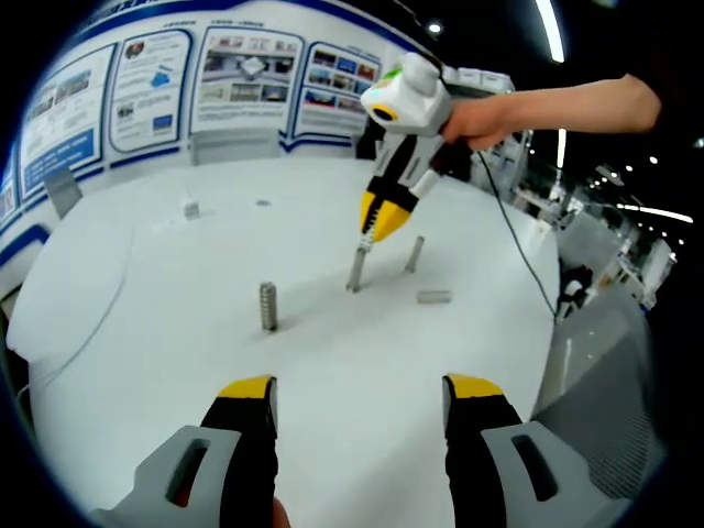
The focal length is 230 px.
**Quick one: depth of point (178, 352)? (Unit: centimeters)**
16.7 cm.

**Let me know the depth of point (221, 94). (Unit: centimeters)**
128.8 cm.

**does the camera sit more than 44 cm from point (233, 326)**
No.

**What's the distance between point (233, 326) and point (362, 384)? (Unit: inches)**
5.6 in.

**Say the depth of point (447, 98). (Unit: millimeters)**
173 mm.

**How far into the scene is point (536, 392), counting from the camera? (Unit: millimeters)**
194 mm.

